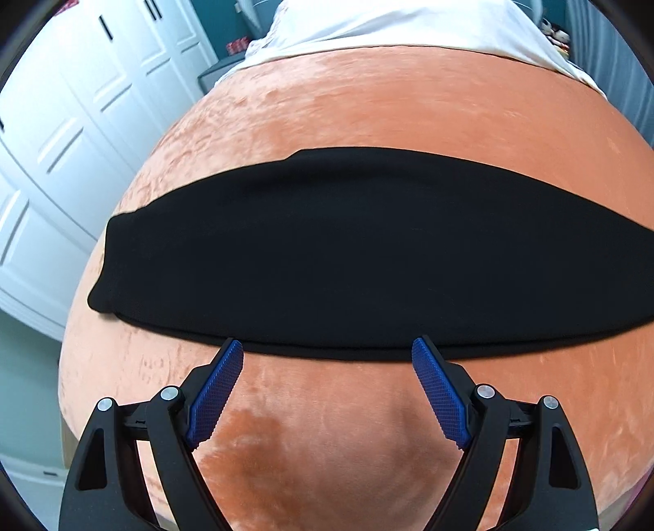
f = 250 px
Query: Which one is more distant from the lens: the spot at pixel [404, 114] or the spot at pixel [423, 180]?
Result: spot at pixel [404, 114]
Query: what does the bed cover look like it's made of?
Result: Plush, velvety fabric
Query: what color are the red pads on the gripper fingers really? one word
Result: Blue
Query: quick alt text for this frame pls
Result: Gripper facing folded black garment on bed
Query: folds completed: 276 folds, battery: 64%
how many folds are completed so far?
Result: 276 folds have been completed.
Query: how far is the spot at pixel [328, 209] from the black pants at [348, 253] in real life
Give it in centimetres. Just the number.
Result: 5.1
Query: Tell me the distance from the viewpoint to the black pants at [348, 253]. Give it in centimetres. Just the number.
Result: 19.6
